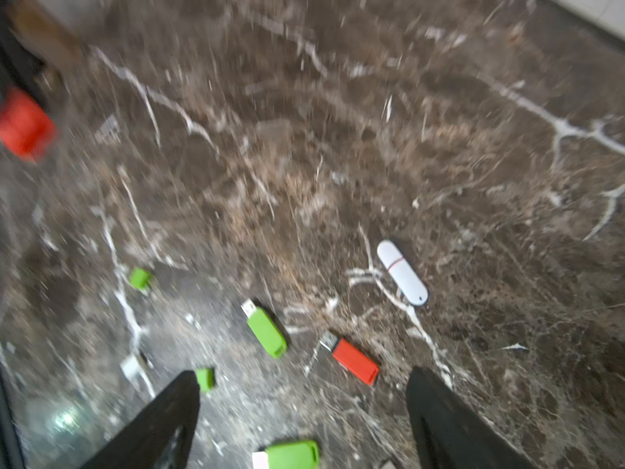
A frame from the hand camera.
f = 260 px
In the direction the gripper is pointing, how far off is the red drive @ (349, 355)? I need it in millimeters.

The forward distance from the fingertips along the approach axis to the red drive @ (349, 355) is 97 millimeters.

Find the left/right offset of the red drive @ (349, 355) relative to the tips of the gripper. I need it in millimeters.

To line the gripper up with the red drive @ (349, 355), it needs to move 36 millimeters right.

